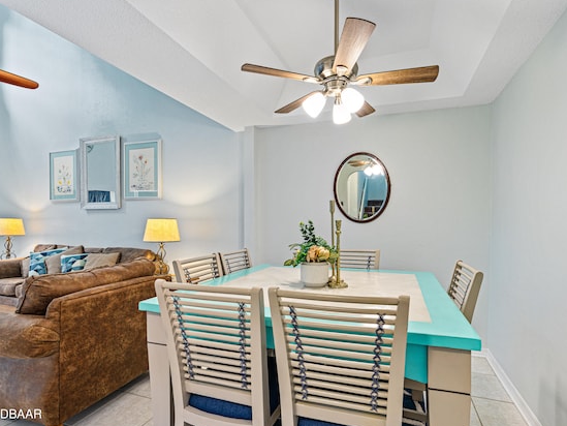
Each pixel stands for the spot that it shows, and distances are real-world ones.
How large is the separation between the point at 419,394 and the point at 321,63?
69.9 inches

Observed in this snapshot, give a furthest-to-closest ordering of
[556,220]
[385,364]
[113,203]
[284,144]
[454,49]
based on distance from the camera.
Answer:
[113,203] → [284,144] → [454,49] → [556,220] → [385,364]

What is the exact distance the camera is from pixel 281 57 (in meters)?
2.84

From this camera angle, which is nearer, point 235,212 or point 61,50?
point 235,212

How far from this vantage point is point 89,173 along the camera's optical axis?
4.78 meters

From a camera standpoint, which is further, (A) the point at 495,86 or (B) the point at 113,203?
(B) the point at 113,203

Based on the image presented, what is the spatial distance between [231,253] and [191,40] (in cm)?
151

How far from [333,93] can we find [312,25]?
35.0 inches

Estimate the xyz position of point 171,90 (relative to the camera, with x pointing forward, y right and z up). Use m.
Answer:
(2.66, -0.91, 1.00)

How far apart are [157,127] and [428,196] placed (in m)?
3.46

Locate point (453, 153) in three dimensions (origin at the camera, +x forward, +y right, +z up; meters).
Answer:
(3.02, 1.60, 0.56)

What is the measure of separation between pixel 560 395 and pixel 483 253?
60.1 inches

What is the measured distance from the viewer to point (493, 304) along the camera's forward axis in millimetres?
2773

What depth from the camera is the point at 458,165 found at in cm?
300

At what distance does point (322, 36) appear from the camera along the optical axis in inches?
101

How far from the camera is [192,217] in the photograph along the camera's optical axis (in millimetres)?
4178

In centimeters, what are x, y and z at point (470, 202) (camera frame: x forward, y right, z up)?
(297, 173, 10)

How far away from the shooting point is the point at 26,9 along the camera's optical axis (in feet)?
5.36

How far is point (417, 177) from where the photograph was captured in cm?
314

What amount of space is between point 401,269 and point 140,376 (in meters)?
2.48

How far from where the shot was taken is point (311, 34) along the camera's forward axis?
8.29ft

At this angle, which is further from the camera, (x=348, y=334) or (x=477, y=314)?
(x=477, y=314)

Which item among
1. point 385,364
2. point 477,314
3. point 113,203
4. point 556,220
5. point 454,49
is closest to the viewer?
point 385,364
